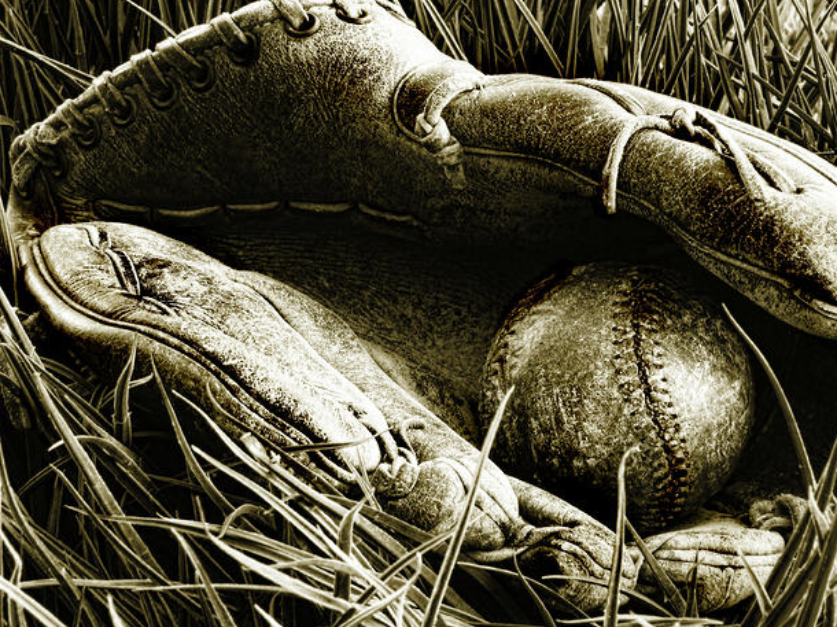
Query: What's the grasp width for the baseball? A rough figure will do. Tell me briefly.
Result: About 72 mm, judging by the image.
